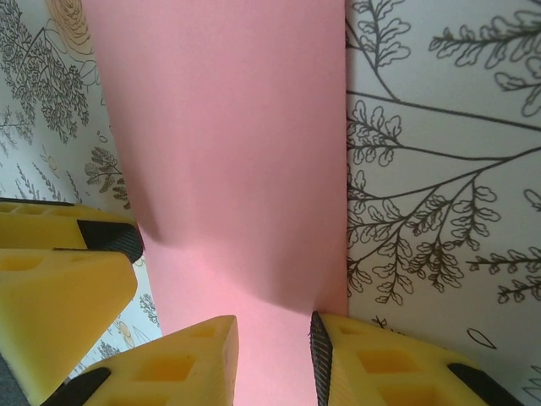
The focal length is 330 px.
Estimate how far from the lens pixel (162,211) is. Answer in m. The camera is 0.122 m from pixel (162,211).
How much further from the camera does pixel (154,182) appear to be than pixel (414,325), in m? Pixel (154,182) sits 0.043 m further back.
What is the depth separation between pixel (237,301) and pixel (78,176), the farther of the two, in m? I'd say 0.044 m.
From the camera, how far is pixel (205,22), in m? It's 0.082 m away.
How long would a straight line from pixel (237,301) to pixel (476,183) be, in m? Just about 0.083 m.
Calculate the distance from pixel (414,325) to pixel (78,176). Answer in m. It's about 0.156 m.
